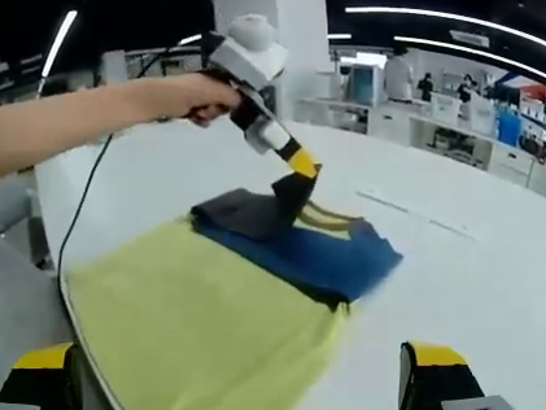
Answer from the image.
### In three-dimensional space, how far apart are the spot at pixel (331, 330) and the black sleeve at (241, 212), in inches? Digits only.
11.2

### Tell me how far into the scene the black sleeve at (241, 212) sits, measured from the camera. (Unit: inches) Digits only.
19.3

### Is the blue sleeve at (336, 256) out past 34 in from the camera? True or false?
false

### how far is it the blue sleeve at (336, 256) to the spot at pixel (178, 139)
(Unit: inches) Digits only.
37.2

